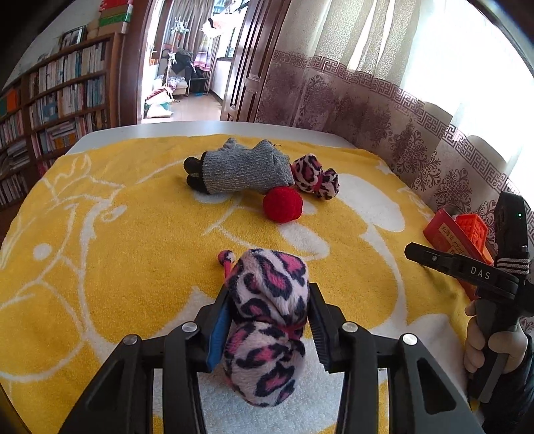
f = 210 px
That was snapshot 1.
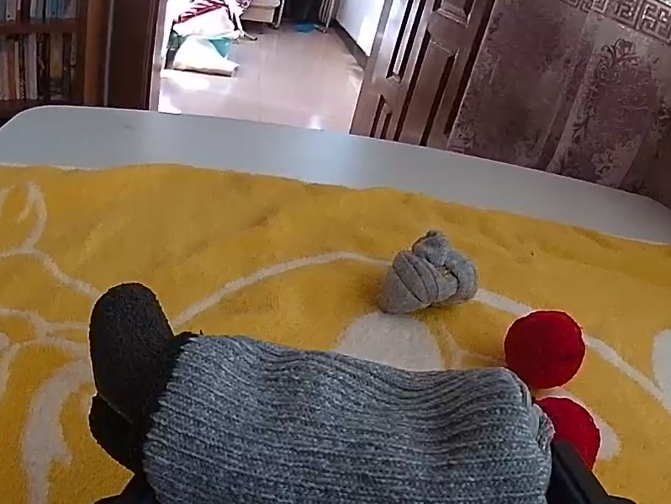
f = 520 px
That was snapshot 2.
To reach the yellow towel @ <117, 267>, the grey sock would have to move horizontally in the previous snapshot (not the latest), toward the left.
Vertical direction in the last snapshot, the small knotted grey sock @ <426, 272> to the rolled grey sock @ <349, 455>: down.
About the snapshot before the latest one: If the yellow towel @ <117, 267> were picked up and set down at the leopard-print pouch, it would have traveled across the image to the right.
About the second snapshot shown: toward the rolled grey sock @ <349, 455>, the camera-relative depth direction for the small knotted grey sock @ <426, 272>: closer
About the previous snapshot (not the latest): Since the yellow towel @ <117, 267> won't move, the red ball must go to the left in the image to meet it.
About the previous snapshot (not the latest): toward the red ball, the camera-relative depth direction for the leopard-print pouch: farther
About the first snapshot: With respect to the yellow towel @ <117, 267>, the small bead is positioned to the right in the frame.
